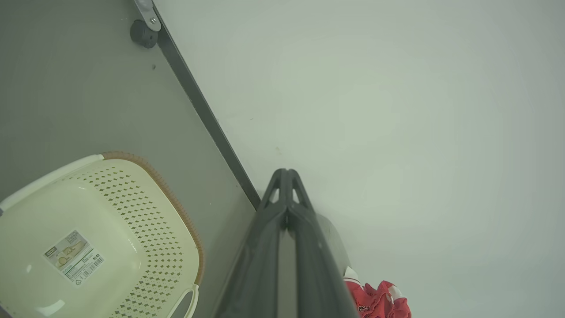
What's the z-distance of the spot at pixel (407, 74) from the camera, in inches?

around 20.3 in

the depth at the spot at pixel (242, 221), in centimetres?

around 82.7 cm

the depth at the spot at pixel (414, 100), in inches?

around 21.4 in

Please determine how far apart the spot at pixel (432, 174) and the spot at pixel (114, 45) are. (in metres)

around 0.919 m

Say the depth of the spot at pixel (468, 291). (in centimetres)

around 91.7 cm

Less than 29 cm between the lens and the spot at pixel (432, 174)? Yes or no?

no

